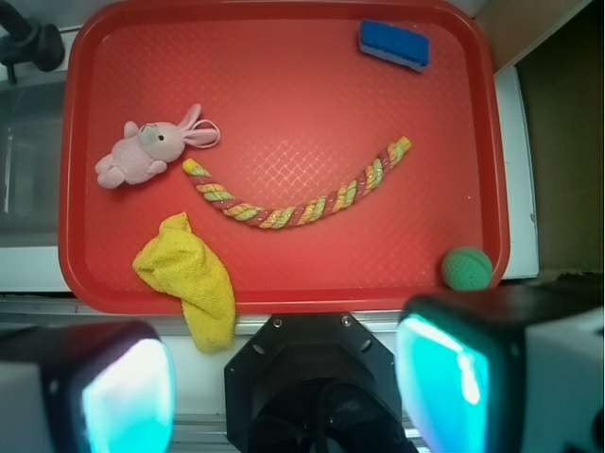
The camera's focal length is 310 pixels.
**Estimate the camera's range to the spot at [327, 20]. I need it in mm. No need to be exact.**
The photo places the spot at [327, 20] at a depth of 299 millimetres.

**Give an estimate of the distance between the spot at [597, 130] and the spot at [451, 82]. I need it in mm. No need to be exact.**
Measured in 3D, the distance from the spot at [597, 130] to the spot at [451, 82] is 134 millimetres.

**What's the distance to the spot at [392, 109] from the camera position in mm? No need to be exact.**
The spot at [392, 109] appears at a camera distance of 294 millimetres.

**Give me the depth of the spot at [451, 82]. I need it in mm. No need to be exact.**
The range from the camera to the spot at [451, 82] is 297 millimetres.

